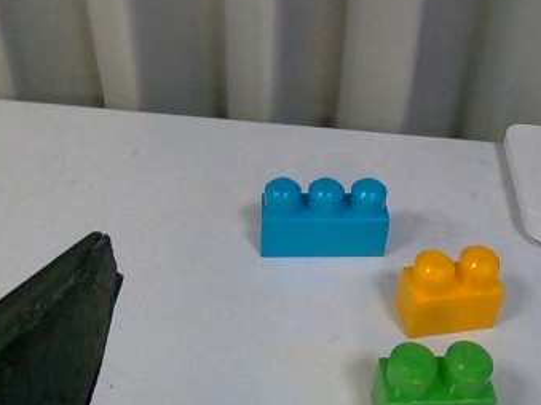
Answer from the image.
### Tell me, which is farther from the gripper's fingertips: the yellow block at (444, 295) or the green brick at (426, 396)?
the yellow block

### In the camera's frame, what displacement brings the yellow block at (444, 295) to where the blue brick at (326, 220) is? Give left/right, up/down and forward/back. No need to be exact.
left: 77 millimetres, up: 42 millimetres, forward: 57 millimetres

